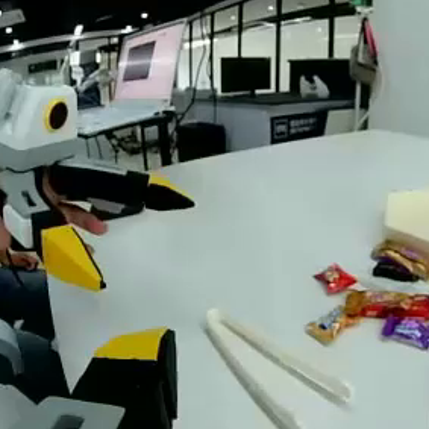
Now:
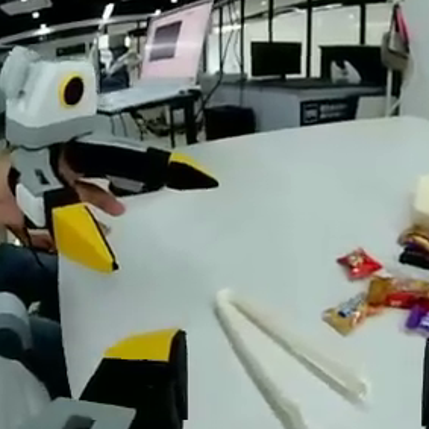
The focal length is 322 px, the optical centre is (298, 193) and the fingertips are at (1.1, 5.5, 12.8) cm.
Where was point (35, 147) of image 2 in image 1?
[22, 170]
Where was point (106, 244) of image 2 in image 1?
[94, 264]
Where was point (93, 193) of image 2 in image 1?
[76, 214]
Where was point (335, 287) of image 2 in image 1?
[314, 301]
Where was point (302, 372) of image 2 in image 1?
[291, 382]
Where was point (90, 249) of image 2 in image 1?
[78, 268]
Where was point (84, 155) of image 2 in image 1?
[65, 177]
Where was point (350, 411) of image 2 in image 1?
[338, 414]
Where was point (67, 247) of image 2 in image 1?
[56, 268]
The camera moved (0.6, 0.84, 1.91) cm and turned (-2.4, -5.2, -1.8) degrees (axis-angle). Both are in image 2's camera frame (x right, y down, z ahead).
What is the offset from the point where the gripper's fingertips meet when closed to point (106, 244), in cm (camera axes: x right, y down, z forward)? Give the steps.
In image 1: (94, 264)
Lens distortion: too large to triangulate
Depth by eye ≈ 15.2 cm
Right of the camera ≈ -10.5 cm
Down from the camera ≈ 2.8 cm
Offset = (right, down, depth) - fingertips = (-10.5, 2.8, 15.2) - (1.1, 5.5, 12.8) = (-11.6, -2.7, 2.4) cm
Would closing now pinch that exact spot? no
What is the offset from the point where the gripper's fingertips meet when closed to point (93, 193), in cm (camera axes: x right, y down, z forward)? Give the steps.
In image 1: (76, 214)
Lens distortion: too large to triangulate
Depth by eye ≈ 23.7 cm
Right of the camera ≈ -17.8 cm
Down from the camera ≈ 0.0 cm
Offset = (right, down, depth) - fingertips = (-17.8, 0.0, 23.7) - (1.1, 5.5, 12.8) = (-18.9, -5.5, 10.9) cm
Would closing now pinch that exact spot? no
